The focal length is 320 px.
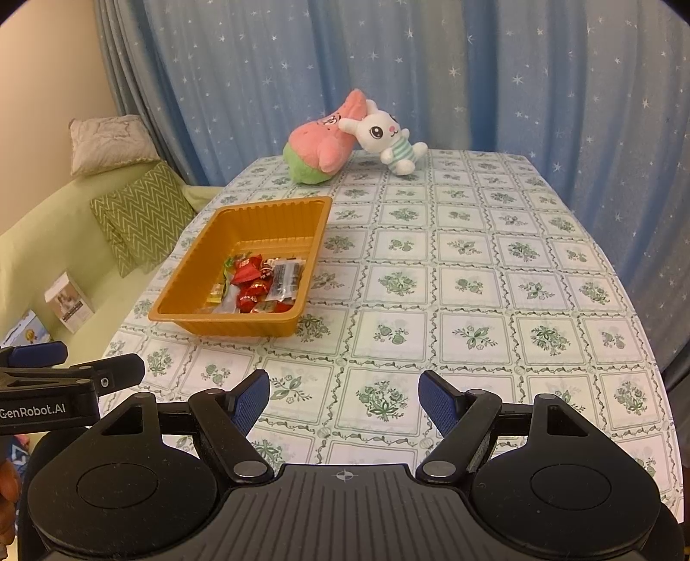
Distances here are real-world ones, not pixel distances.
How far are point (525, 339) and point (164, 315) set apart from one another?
0.44 m

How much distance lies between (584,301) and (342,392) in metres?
0.36

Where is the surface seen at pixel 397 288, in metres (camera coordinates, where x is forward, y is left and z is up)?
(0.433, -0.072, 0.014)

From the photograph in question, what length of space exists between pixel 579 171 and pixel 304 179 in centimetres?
79.4

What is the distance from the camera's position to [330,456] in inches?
11.16

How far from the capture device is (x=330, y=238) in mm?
536

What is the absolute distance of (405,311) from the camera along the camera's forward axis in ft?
1.32

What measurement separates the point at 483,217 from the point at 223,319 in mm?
456

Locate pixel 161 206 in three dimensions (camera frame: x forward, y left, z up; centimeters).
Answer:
(117.7, 77.7, 39.4)

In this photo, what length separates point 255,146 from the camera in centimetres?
115.3

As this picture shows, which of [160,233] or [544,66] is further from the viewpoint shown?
[160,233]

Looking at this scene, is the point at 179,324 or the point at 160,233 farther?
the point at 160,233

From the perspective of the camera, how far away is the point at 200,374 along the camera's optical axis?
369mm

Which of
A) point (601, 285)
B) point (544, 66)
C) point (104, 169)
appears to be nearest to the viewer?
point (601, 285)

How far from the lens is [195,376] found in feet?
1.21

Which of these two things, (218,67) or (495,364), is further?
(218,67)

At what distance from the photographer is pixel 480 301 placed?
39.5 cm

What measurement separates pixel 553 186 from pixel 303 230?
798 mm

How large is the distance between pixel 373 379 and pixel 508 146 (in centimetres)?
81.8

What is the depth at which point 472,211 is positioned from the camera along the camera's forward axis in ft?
1.78

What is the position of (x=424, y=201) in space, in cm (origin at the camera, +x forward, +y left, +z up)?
(58.2, -15.2, 18.5)

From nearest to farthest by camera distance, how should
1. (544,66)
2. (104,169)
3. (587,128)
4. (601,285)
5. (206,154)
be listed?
1. (601,285)
2. (544,66)
3. (587,128)
4. (104,169)
5. (206,154)

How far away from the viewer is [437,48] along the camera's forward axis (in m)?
0.61
